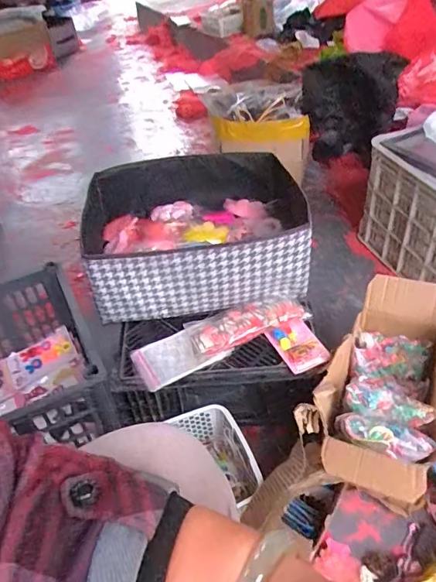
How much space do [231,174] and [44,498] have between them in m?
0.915

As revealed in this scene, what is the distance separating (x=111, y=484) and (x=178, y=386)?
510 millimetres

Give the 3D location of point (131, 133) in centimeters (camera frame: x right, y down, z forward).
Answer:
(-41.9, -76.4, 221.6)

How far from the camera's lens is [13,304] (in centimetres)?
94.0

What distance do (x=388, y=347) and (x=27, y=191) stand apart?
152.2 centimetres

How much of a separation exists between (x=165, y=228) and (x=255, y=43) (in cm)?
169.1

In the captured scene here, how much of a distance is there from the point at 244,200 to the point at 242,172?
0.092m

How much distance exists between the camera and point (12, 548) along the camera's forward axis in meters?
0.286

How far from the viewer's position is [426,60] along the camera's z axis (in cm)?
137.9

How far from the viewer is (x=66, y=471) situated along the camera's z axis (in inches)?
12.51

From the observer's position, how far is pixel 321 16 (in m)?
2.189

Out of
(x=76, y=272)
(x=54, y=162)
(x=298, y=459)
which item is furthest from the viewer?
(x=54, y=162)

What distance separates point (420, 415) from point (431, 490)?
242 millimetres

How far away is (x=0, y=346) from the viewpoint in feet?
3.224

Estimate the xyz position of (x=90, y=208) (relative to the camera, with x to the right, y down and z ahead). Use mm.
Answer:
(-309, -199, 1102)

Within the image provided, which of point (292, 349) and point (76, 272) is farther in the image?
point (76, 272)

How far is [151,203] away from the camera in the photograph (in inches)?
44.12

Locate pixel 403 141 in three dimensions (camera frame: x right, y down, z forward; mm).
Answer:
(463, -373, 1136)

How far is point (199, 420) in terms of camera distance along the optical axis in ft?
2.818

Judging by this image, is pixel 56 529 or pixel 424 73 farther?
pixel 424 73

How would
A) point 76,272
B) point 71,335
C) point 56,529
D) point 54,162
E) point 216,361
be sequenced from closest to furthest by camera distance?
point 56,529, point 216,361, point 71,335, point 76,272, point 54,162

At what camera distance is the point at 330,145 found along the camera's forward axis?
1.552m

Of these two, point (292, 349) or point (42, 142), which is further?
point (42, 142)
